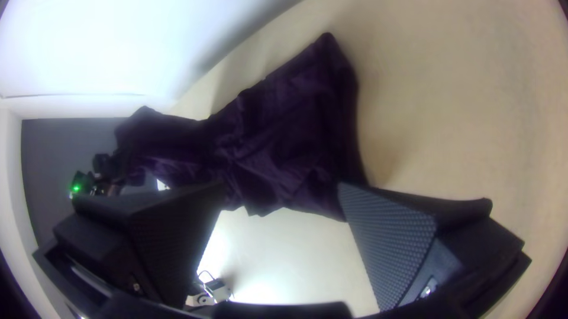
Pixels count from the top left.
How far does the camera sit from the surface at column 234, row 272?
I'd estimate 465 millimetres.
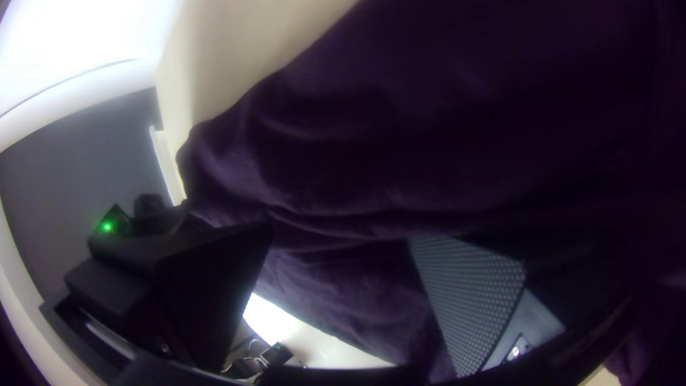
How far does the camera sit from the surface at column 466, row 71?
I'd estimate 65 millimetres.
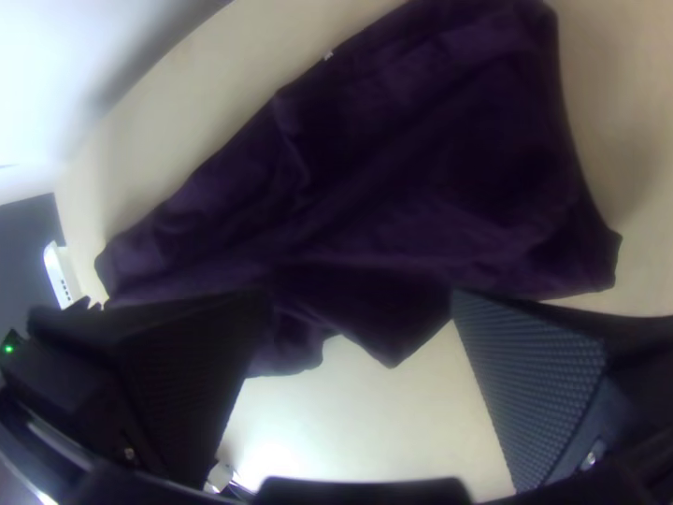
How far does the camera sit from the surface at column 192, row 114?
I'd estimate 284 millimetres.
